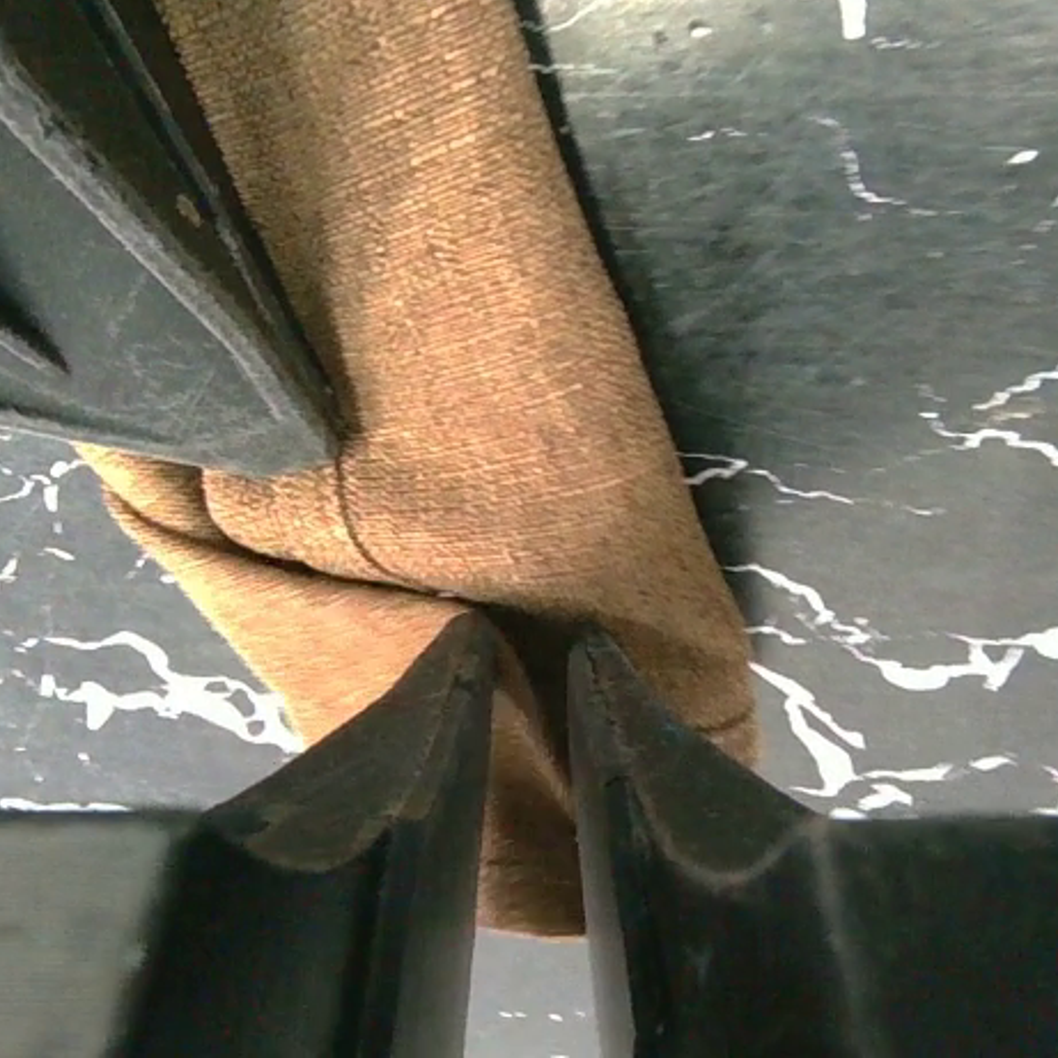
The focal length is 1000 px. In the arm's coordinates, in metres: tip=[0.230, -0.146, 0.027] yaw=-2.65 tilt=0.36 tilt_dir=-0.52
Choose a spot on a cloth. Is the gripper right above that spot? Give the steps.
Cloth: at (496, 501)
Spot straight below the gripper: (526, 634)
Gap right in the image ~ -0.004 m
Gap up in the image ~ 0.022 m
Image right, in the arm's axes = (cos(yaw), sin(yaw)) = (cos(-2.65), sin(-2.65)) = (-0.882, -0.472)
Image up, in the arm's axes = (-sin(yaw), cos(yaw)) = (0.472, -0.882)
Move = gap right * image right + gap up * image up = -0.004 * (-0.882, -0.472) + 0.022 * (0.472, -0.882) = (0.014, -0.018) m
Target = tip + move = (0.230, -0.146) + (0.014, -0.018) = (0.244, -0.164) m
Distance to move = sqrt(0.014**2 + (-0.018)**2) = 0.023 m
Lined up (within 0.02 m)? 0.023 >= 0.02, so no
